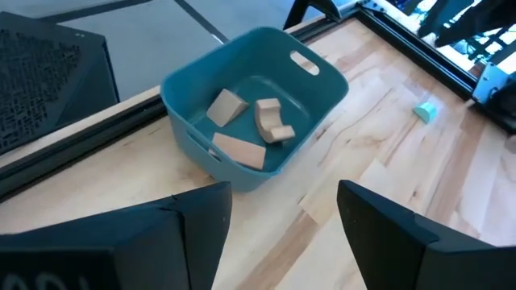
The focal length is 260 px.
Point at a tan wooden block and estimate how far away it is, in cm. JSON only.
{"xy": [228, 105], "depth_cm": 32.9}
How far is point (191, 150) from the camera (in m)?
0.27
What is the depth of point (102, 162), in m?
0.27
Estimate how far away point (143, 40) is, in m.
1.52
